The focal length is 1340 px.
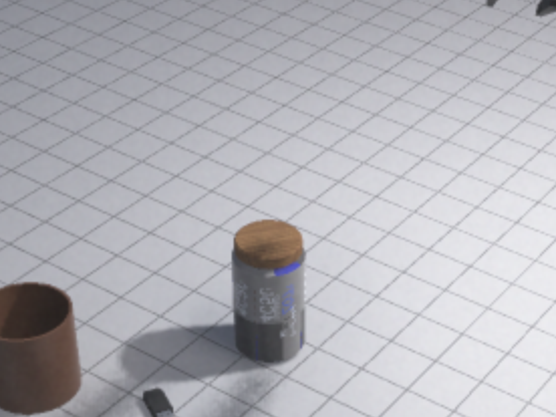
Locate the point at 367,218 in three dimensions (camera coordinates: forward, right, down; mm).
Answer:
(1585, 106, 12)

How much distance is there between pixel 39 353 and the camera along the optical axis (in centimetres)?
127.0

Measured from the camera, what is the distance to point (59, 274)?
149.5 cm

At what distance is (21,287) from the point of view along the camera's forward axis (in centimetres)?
133.1

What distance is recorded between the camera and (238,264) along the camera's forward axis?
1313mm

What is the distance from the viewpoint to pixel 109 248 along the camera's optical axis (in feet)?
5.037

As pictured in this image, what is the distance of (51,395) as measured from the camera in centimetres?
130.3

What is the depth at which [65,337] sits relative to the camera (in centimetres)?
128.5

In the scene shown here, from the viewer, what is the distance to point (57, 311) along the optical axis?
4.395 feet

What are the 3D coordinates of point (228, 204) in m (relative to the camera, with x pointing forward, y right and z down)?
(1.610, -0.058, -0.004)

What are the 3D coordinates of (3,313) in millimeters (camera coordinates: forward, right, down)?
(1337, -267, 103)

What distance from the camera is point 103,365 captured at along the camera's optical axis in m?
1.367
